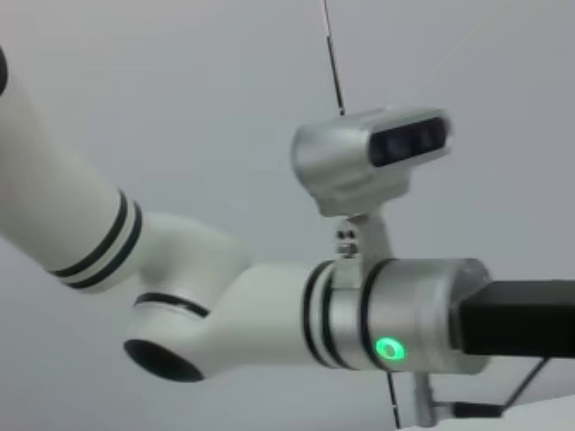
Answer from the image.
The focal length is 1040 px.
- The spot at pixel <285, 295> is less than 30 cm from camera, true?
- no
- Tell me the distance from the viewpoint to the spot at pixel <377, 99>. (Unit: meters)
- around 0.824 m
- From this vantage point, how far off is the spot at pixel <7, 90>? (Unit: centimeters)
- around 50.9 cm
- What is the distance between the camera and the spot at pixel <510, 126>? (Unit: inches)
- around 32.7 in
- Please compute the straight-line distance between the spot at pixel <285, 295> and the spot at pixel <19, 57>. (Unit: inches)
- around 14.2 in
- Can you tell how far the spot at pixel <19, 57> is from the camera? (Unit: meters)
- around 0.820 m
